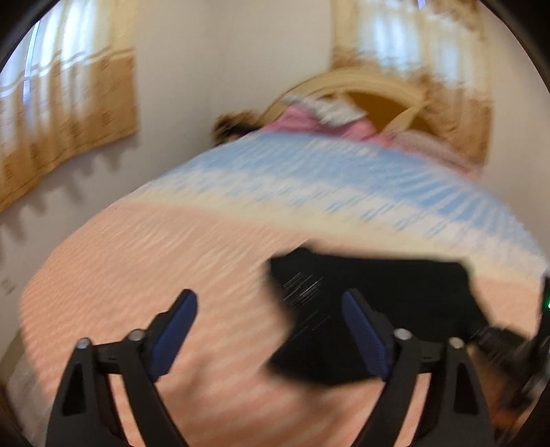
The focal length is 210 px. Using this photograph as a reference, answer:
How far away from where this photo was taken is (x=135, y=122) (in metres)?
1.016

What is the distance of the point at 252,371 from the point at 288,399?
4.2 cm

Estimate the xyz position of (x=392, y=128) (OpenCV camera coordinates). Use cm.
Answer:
(94.5, -81.8, 127.5)

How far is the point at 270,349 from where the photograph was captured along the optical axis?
0.605ft

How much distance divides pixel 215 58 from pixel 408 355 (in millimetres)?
2259

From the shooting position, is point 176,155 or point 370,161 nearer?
point 370,161

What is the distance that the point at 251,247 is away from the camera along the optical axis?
31.0 centimetres

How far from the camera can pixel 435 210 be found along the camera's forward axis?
0.429m

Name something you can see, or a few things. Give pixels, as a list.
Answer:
- pants [395, 296]

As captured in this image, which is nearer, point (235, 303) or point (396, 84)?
point (235, 303)

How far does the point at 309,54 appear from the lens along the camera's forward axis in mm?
1207

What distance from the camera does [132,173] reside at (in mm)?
1162

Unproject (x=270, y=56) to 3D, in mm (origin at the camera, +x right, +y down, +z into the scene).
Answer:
(11, -1502, 1310)

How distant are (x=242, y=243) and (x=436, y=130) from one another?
5.793 feet

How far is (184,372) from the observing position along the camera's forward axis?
0.156 meters

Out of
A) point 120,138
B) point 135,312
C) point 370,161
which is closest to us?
point 135,312

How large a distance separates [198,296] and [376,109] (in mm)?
1702

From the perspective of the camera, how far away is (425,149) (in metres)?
1.035
